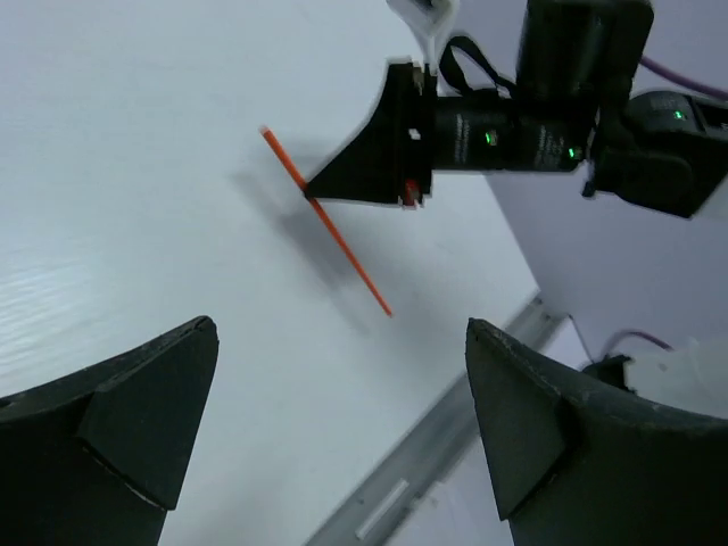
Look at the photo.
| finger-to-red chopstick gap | 10.0 in |
